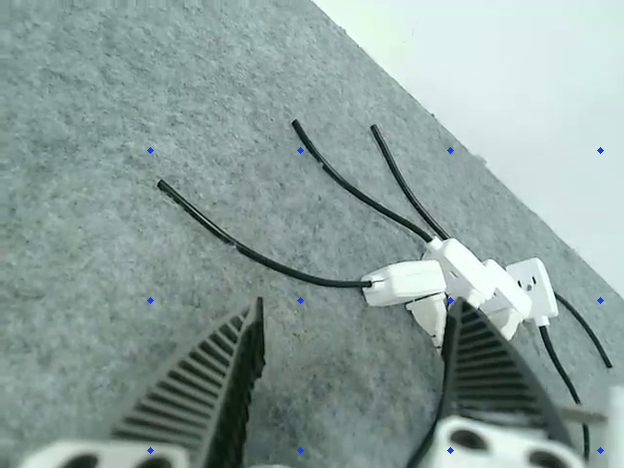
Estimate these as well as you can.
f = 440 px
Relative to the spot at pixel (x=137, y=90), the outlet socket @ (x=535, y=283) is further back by 141 mm.
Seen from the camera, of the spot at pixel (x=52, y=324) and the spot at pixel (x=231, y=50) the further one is the spot at pixel (x=231, y=50).
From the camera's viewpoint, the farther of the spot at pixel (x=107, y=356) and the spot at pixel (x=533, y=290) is the spot at pixel (x=533, y=290).
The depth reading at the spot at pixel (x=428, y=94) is 444 mm.
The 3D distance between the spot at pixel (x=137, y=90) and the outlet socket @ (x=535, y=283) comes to 335 mm.
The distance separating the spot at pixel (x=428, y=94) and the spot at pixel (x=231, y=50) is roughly 227 mm.
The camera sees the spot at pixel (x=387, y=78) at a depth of 430 mm.
